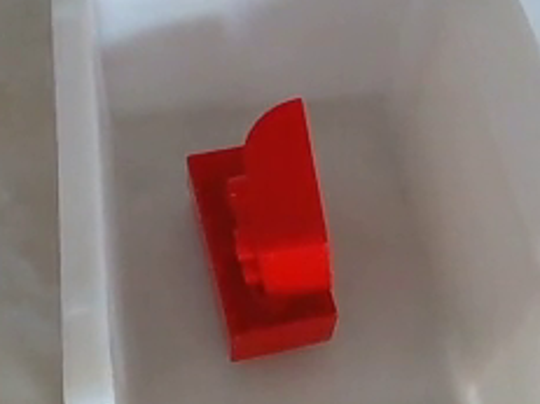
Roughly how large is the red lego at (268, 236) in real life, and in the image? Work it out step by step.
True size: about 6.4 cm
Endpoints: (246, 139), (293, 346)
Size in the image = sqrt((293 - 246)^2 + (346 - 139)^2) = 212 px
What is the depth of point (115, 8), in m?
0.28
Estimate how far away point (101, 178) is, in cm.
22.8
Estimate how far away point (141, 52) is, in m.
0.30
